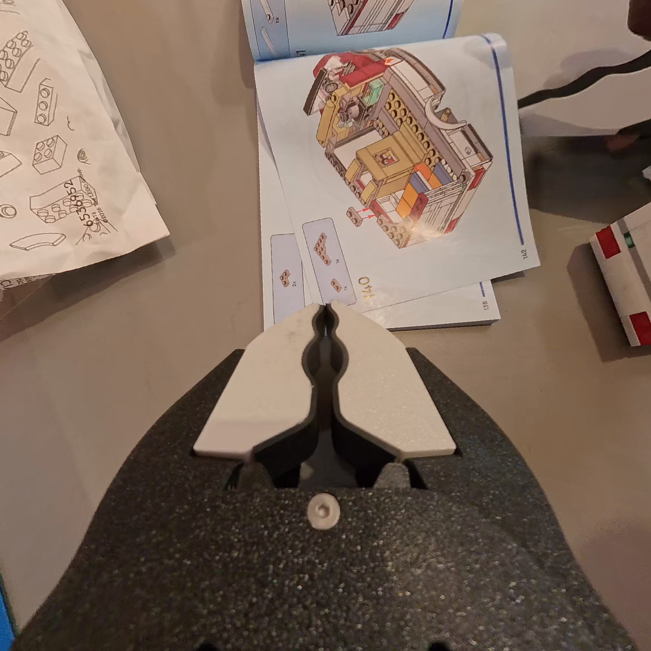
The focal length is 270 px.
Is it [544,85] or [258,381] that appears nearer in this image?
[258,381]

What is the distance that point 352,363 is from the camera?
0.089 metres

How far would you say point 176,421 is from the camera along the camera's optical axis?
0.070 metres

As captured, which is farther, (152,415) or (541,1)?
(541,1)

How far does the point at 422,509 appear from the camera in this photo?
5.0 centimetres

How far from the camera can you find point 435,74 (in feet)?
0.488

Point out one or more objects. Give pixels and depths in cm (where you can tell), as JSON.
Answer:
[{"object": "grey table", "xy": [211, 176], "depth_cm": 17.0}, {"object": "black cable", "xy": [581, 81]}, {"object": "top page", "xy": [440, 246], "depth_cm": 15.7}, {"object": "open building-instruction booklet", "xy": [387, 176], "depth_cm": 15.9}]

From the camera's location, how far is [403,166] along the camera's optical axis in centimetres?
15.7

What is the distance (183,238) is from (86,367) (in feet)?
0.283

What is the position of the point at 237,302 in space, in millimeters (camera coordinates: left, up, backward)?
(49, 13, -153)

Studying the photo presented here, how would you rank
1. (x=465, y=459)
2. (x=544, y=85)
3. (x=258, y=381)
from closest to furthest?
(x=465, y=459)
(x=258, y=381)
(x=544, y=85)

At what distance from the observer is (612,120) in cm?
12.5

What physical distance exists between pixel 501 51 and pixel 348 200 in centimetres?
10.9

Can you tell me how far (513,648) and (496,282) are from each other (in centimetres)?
15.8

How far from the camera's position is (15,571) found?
0.123 m

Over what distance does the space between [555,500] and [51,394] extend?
258mm

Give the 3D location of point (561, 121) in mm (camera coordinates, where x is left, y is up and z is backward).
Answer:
(-114, 98, -132)

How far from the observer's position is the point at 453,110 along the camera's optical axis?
0.150 metres
